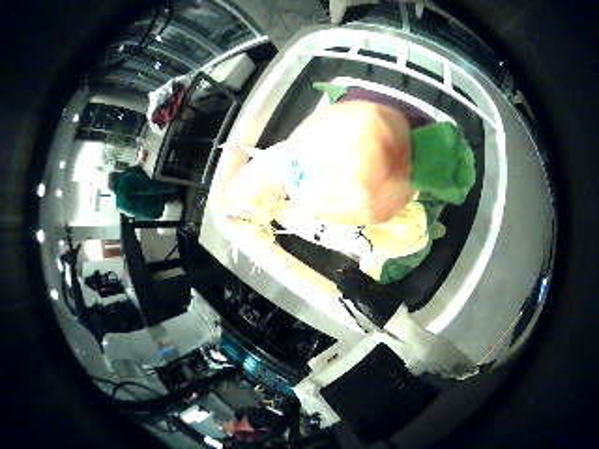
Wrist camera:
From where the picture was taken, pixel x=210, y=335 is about 26.4 cm away.
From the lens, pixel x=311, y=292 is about 12.3 cm away.
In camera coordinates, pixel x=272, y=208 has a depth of 15.5 cm.
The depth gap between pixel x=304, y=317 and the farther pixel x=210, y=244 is 10.9 cm.
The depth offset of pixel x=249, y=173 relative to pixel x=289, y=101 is -4.1 cm.
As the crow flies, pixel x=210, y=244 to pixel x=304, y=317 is 31.5 cm.
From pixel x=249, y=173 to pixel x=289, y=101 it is 14.4 cm.
